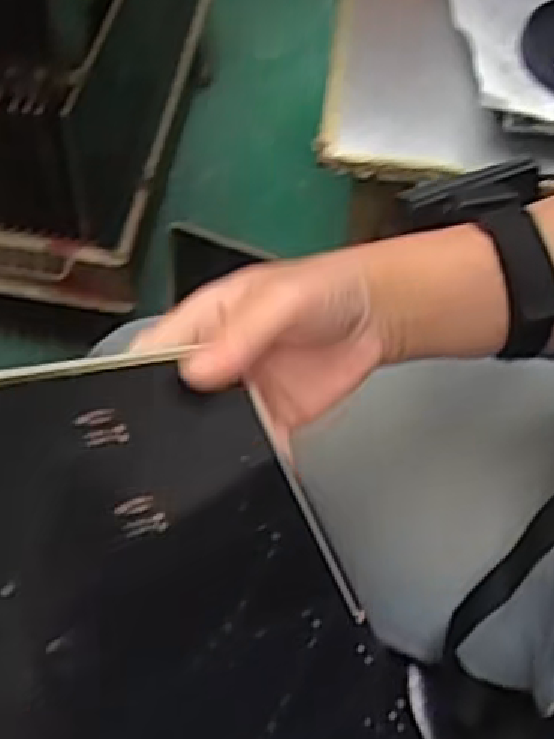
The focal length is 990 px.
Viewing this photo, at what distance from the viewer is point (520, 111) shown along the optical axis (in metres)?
0.64

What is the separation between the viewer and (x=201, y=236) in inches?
35.33

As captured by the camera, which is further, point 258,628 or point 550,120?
point 550,120

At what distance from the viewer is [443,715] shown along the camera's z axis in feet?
1.94

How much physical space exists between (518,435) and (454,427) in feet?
0.12

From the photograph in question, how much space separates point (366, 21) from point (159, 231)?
55.0cm

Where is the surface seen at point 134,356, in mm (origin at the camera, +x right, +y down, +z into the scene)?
(-56, -5, 387)

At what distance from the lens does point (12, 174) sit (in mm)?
907

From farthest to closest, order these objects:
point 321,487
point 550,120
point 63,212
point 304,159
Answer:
point 304,159
point 63,212
point 550,120
point 321,487

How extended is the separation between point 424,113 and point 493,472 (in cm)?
28.9

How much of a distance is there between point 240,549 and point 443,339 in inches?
6.03

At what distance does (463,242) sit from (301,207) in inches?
33.85

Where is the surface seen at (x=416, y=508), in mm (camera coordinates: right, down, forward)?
(76, 76, 534)

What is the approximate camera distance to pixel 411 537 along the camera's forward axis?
0.53m

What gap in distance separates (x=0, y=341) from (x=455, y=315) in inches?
32.87

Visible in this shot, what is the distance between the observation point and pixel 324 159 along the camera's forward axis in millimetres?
662

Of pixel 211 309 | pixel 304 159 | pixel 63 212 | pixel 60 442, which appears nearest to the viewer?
pixel 60 442

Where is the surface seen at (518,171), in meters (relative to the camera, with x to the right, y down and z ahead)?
(0.121, -0.099, 0.491)

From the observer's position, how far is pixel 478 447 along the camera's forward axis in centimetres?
54.7

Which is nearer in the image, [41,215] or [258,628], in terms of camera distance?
[258,628]

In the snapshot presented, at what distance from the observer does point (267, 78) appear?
1.39 metres

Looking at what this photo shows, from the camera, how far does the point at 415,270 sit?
449 mm

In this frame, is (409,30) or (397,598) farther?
(409,30)
